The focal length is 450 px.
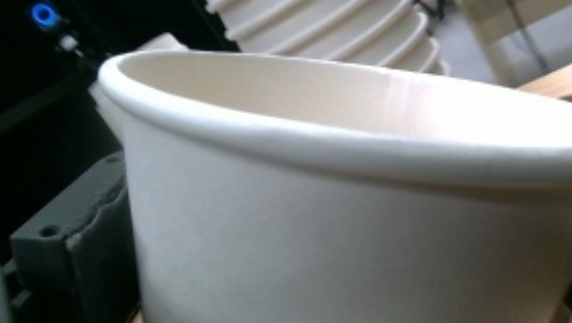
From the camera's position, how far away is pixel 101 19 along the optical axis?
1.432 metres

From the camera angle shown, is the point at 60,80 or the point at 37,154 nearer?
the point at 37,154

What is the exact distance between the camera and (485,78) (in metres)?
2.098

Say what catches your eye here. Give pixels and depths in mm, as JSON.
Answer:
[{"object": "cup", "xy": [354, 244], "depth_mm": 49}]

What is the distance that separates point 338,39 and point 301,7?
0.020m

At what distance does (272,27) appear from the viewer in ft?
0.616

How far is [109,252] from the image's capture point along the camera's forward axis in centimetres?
7.0

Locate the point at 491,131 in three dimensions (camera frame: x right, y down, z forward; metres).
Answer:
(0.046, -0.007, 0.097)

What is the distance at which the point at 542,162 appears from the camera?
0.045 meters

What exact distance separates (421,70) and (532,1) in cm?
150.2

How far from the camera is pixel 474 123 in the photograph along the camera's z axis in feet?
0.329

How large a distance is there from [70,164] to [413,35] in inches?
51.08

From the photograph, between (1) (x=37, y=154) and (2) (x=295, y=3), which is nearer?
(2) (x=295, y=3)

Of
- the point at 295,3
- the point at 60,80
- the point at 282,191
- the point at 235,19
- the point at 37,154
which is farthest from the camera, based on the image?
the point at 60,80

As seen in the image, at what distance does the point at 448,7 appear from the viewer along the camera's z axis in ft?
11.637

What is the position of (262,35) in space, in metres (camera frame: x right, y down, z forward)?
(-0.010, -0.055, 0.194)

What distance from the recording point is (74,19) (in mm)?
1396
